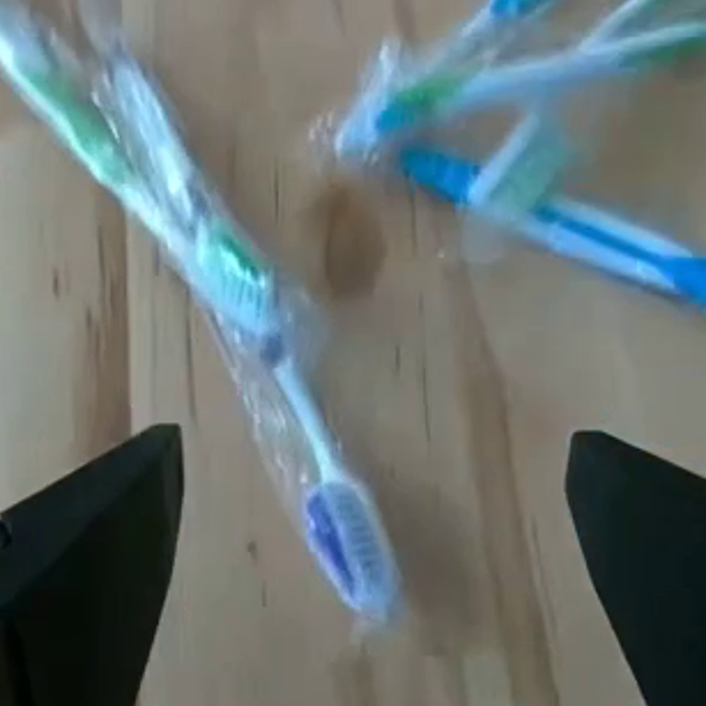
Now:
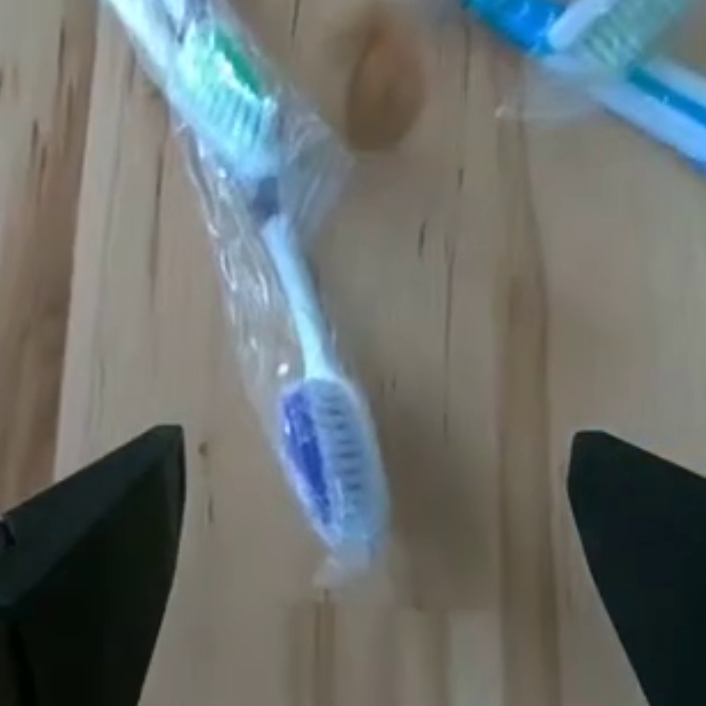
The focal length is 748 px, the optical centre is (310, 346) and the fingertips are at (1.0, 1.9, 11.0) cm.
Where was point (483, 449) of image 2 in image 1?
[470, 524]
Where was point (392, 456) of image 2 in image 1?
[396, 537]
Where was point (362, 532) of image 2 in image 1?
[379, 597]
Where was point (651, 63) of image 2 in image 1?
[553, 201]
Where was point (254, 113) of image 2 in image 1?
[255, 291]
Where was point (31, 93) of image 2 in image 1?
[81, 288]
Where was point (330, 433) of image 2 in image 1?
[345, 523]
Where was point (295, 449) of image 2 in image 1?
[321, 540]
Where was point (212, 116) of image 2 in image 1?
[225, 294]
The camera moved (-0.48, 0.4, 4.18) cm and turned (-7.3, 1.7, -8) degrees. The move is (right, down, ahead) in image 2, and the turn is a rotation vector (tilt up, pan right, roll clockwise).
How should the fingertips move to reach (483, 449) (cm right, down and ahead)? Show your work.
Match in image 1: (470, 524)
Lens distortion: small
Without the rotation = (470, 524) rotated by (7.3, -1.7, 8) degrees = (425, 444)
Shift in x = 425 − 483 = -58 px
Pixels from centre = 425 − 310 = 115 px
Depth = (focal length × move right − pixels from centre × move ahead) / shift = (748 × (-0.48) − 115 × 4.18) / (-58) = (-359.04 − 480.7) / (-58) = -839.74 / (-58) = 14.5 cm
Right of the camera = (x − centre x) × depth / focal length = (483 − 310) × 14.5 / 748 = 3.4 cm
Down from the camera = (y − centre y) × depth / focal length = (449 − 346) × 14.5 / 748 = 2.0 cm
From the fingertips = (right, down, depth) − fingertips = (3.4, 2.0, 14.5) − (1.0, 1.9, 11.0) = (2.4, 0.1, 3.5) cm
Would the fingertips close on that exact spot? no
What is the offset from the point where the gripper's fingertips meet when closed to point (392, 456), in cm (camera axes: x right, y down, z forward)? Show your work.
Match in image 1: (396, 537)
Lens distortion: small
Without the rotation = (396, 537) rotated by (7.3, -1.7, 8) degrees = (352, 446)
Shift in x = 352 − 392 = -40 px
Pixels from centre = 352 − 310 = 42 px
Depth = (focal length × move right − pixels from centre × move ahead) / shift = (748 × (-0.48) − 42 × 4.18) / (-40) = (-359.04 − 175.56) / (-40) = -534.6 / (-40) = 13.4 cm
Right of the camera = (x − centre x) × depth / focal length = (392 − 310) × 13.4 / 748 = 1.5 cm
Down from the camera = (y − centre y) × depth / focal length = (456 − 346) × 13.4 / 748 = 2.0 cm
From the fingertips = (right, down, depth) − fingertips = (1.5, 2.0, 13.4) − (1.0, 1.9, 11.0) = (0.5, 0.1, 2.4) cm
Would the fingertips close on that exact spot? no
